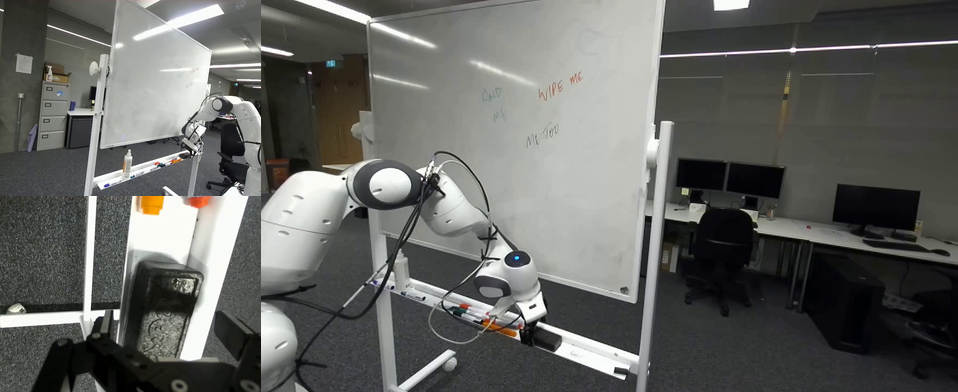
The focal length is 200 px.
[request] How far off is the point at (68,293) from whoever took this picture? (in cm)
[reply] 88.4 centimeters
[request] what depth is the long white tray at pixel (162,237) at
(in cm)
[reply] 17.3 centimeters
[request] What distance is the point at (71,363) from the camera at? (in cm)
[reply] 10.0 centimeters
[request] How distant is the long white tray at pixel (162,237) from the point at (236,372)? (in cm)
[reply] 12.2 centimeters
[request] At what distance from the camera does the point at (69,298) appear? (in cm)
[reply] 89.5 centimeters
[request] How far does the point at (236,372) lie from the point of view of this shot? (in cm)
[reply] 8.6 centimeters
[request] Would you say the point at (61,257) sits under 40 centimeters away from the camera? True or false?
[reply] false
